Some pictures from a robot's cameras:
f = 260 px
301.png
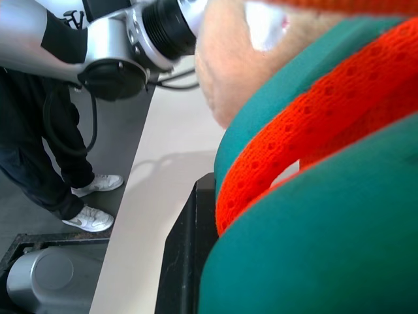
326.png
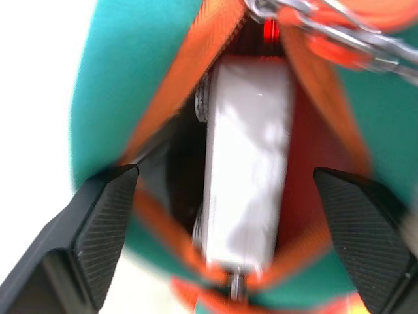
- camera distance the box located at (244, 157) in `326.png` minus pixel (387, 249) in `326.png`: 3 cm
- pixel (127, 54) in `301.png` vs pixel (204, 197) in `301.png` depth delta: 17 cm
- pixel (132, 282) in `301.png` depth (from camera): 25 cm
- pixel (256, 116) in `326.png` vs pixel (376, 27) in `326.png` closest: pixel (376, 27) in `326.png`
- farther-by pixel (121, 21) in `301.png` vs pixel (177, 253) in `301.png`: 18 cm
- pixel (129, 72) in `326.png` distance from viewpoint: 7 cm
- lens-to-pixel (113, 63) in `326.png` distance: 7 cm
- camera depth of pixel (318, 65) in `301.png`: 5 cm
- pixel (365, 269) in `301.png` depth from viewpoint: 5 cm
